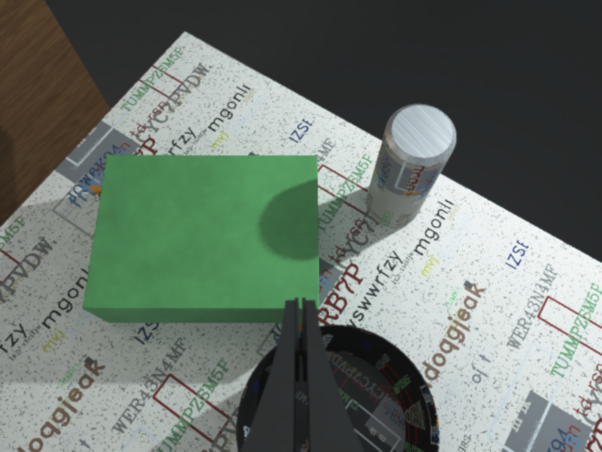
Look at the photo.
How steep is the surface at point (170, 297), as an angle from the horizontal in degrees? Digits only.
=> 0
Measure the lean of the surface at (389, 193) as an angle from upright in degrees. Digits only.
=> 0
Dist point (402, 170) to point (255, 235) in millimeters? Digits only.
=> 131
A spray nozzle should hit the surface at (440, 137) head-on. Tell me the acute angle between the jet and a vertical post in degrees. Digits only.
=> 0
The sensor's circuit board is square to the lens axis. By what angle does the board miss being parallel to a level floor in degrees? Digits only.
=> 21
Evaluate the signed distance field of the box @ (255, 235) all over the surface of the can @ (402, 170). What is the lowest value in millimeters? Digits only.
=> 49
